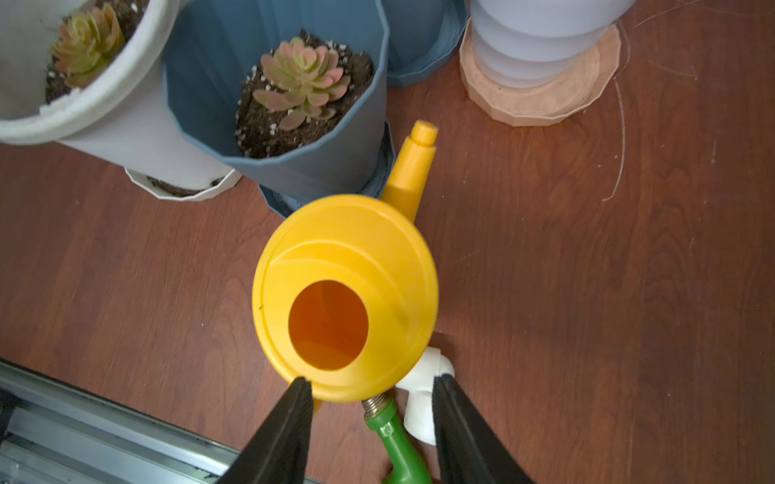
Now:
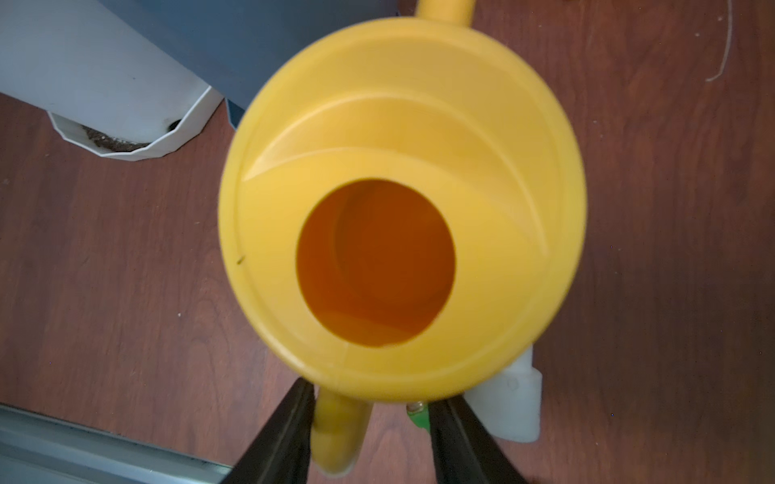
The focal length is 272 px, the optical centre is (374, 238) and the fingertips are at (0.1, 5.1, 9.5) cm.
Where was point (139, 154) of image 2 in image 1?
[186, 199]
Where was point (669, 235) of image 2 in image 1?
[565, 309]
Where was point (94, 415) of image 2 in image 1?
[127, 395]
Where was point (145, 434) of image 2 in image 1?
[166, 415]
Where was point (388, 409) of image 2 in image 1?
[352, 415]
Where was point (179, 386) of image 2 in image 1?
[196, 381]
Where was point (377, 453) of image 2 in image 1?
[340, 448]
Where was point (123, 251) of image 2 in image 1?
[164, 270]
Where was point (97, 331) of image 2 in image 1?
[137, 330]
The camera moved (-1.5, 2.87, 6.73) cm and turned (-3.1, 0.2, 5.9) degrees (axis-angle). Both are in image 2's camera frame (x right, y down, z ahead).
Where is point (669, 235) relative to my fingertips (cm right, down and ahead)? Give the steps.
Same point in image 1: (565, 309)
Lens distortion: small
With the camera's turn undone = (565, 309) rotated by (3.1, -0.2, -5.9) degrees = (567, 274)
Parallax in x = 567 − 669 = -102 px
Pixels from centre = 567 − 374 = 193 px
Depth = (focal length × move right − pixels from centre × move ahead) ÷ parallax = (272 × (-1.5) − 193 × 6.73) ÷ (-102) = (-408 − 1298.89) ÷ (-102) = -1706.89 ÷ (-102) = 16.7 cm
Right of the camera = (x − centre x) × depth ÷ focal length = (669 − 374) × 16.7 ÷ 272 = 18.1 cm
Down from the camera = (y − centre y) × depth ÷ focal length = (235 − 238) × 16.7 ÷ 272 = -0.2 cm
From the fingertips = (right, down, depth) − fingertips = (18.1, -0.2, 16.7) − (0.1, 5.1, 9.5) = (18.0, -5.3, 7.2) cm
Would closing now pinch that exact spot? no
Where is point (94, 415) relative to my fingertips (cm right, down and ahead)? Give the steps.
Same point in image 1: (127, 395)
Lens distortion: small
With the camera's turn undone = (127, 395) rotated by (3.1, -0.2, -5.9) degrees = (149, 400)
Parallax in x = 149 − 94 = 55 px
Pixels from centre = 149 − 374 = -225 px
Depth = (focal length × move right − pixels from centre × move ahead) ÷ parallax = (272 × (-1.5) − (-225) × 6.73) ÷ 55 = (-408 − (-1514.25)) ÷ 55 = 1106.25 ÷ 55 = 20.1 cm
Right of the camera ≈ -20.7 cm
Down from the camera ≈ 12.3 cm
From the fingertips = (right, down, depth) − fingertips = (-20.7, 12.3, 20.1) − (0.1, 5.1, 9.5) = (-20.8, 7.2, 10.6) cm
Would closing now pinch that exact spot? no
